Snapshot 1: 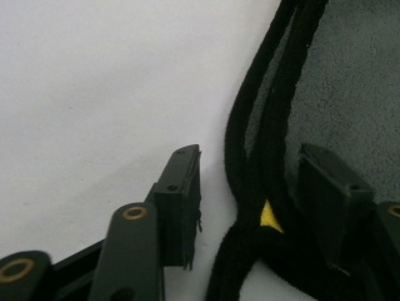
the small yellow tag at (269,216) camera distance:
93 millimetres
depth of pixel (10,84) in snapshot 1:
137 millimetres
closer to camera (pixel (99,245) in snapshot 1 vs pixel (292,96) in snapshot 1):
Pixel (99,245) in snapshot 1
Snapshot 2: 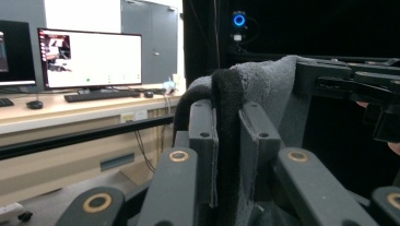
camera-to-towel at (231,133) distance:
87 millimetres
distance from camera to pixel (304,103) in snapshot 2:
184 millimetres
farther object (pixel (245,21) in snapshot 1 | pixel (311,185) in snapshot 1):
Pixel (245,21) in snapshot 1
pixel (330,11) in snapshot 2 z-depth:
1003 millimetres
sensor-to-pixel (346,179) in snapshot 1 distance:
71 millimetres
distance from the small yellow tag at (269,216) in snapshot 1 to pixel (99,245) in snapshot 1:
54 millimetres
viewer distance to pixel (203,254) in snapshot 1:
108 millimetres
